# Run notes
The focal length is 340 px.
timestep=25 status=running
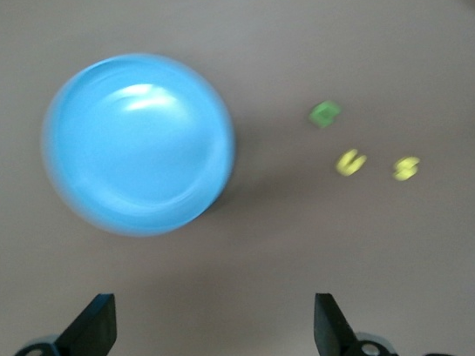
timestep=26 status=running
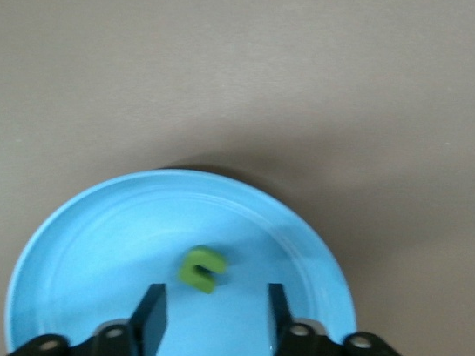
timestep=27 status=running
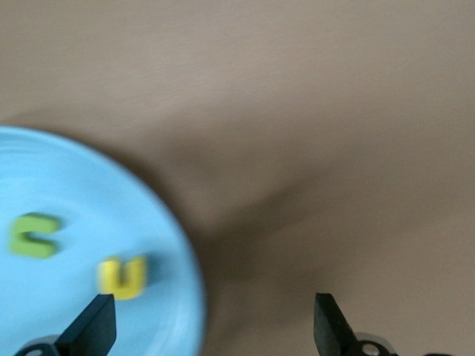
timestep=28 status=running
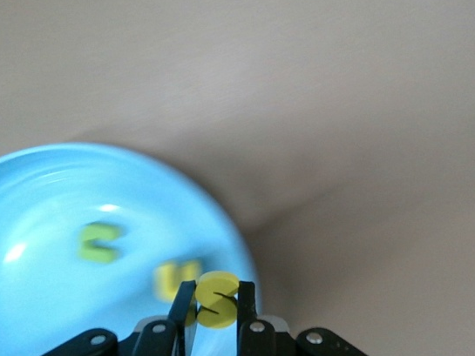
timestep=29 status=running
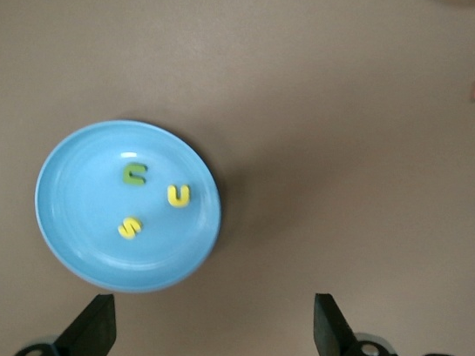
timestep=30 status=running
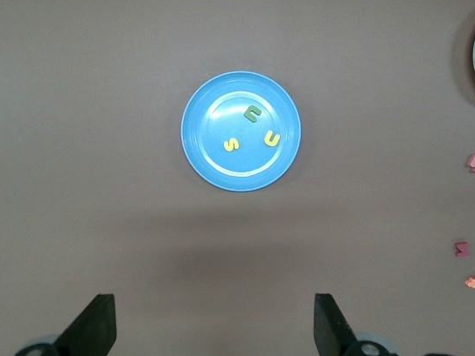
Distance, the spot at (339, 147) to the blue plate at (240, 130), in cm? ~17.4cm
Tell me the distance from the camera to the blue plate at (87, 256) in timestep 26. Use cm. ~19.9cm
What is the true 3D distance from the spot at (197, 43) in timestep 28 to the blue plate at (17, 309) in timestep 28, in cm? ~19.7cm
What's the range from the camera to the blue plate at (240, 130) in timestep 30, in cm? ~57.3cm
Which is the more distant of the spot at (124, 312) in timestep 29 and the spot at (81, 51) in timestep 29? the spot at (124, 312) in timestep 29
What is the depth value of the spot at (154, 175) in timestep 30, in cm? ~58.6cm
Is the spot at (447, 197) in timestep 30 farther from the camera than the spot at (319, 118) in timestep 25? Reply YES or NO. YES
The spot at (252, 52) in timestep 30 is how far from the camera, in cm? ~56.3cm
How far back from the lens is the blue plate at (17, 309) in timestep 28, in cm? ~20.8cm
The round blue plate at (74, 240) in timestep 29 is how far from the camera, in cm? ~38.3cm
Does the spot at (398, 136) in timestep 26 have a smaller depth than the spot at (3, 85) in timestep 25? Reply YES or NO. YES
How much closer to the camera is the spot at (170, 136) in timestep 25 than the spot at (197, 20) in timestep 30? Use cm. 17.1cm
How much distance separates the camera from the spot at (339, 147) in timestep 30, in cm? ~58.5cm
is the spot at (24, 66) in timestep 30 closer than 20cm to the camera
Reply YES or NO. NO
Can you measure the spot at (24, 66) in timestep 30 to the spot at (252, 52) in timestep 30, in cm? ~38.4cm
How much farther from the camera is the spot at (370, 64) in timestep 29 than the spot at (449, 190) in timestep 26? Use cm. 16.6cm
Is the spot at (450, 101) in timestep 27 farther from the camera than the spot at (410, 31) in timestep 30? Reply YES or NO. NO
